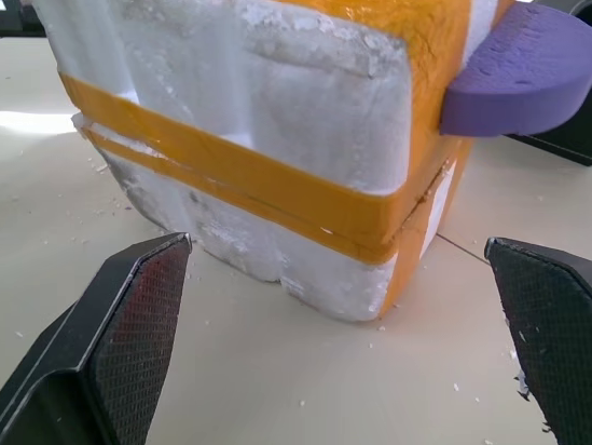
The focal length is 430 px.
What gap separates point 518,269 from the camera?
90 mm

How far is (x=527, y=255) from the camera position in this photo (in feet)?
0.286

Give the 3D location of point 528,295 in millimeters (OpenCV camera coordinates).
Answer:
(46, 14, 86)

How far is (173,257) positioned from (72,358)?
0.035 m

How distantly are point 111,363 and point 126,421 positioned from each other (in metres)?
0.011

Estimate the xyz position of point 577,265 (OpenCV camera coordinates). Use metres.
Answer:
(0.050, 0.008, 0.077)

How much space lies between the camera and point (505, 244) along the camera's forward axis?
9.6cm

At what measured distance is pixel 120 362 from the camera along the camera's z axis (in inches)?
2.49

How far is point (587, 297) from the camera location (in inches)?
2.77

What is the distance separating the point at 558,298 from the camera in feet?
0.251

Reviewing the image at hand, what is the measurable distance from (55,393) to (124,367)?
0.011 metres

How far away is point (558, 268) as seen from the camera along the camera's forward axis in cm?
7.7

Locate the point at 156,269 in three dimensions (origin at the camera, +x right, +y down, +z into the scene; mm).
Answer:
(-26, 9, 80)

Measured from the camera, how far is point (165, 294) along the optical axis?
3.26 inches

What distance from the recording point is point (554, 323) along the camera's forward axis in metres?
0.077
